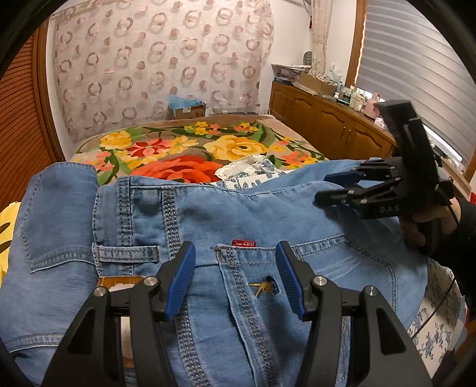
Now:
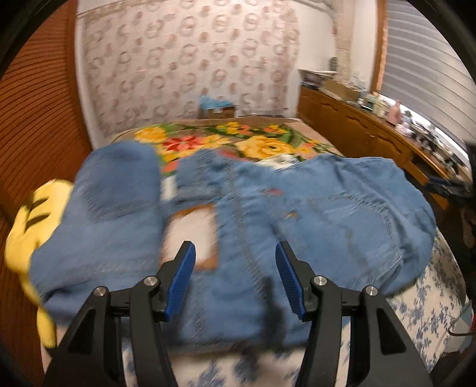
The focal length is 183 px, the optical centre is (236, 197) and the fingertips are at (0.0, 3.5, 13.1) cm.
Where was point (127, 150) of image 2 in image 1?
[61, 177]
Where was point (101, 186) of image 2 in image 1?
[35, 225]
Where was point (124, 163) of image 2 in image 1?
[57, 195]
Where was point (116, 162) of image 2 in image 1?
[50, 193]
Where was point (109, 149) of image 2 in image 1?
[46, 174]
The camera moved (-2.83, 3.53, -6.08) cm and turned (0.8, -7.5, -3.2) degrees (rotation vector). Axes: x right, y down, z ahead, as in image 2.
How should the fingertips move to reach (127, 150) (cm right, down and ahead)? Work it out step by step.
In image 1: (61, 177)
Lens distortion: too large to triangulate
Depth ≈ 23.0 cm
Right of the camera ≈ -16.1 cm
Down from the camera ≈ -6.9 cm
From the fingertips = (right, down, depth) - fingertips = (-16.1, -6.9, 23.0) - (0.0, 3.5, 13.1) = (-16.1, -10.4, 9.9) cm
Between the fingers? no
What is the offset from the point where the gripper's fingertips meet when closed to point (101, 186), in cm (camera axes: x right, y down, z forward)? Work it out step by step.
In image 1: (35, 225)
Lens distortion: too large to triangulate
Depth ≈ 19.3 cm
Right of the camera ≈ -17.9 cm
Down from the camera ≈ -1.4 cm
From the fingertips = (right, down, depth) - fingertips = (-17.9, -1.4, 19.3) - (0.0, 3.5, 13.1) = (-17.9, -4.9, 6.2) cm
Between the fingers? no
